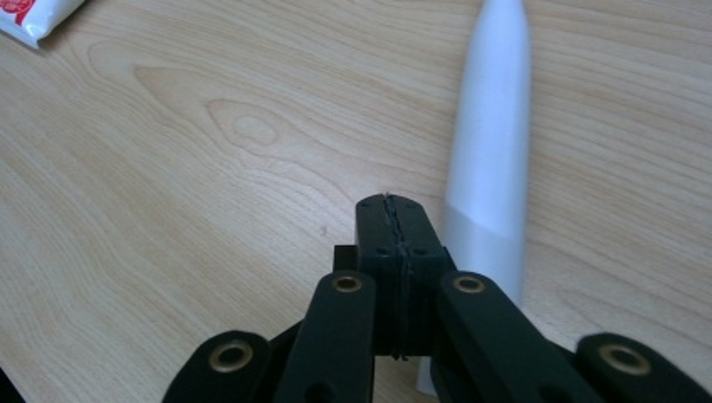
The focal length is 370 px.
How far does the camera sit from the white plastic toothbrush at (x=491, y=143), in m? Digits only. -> 0.128
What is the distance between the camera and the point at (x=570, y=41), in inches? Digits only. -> 6.0
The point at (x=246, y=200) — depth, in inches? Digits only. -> 5.9
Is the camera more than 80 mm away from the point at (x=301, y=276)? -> Yep.
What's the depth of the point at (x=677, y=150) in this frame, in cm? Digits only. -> 12.7
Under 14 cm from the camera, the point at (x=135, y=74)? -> Nope.
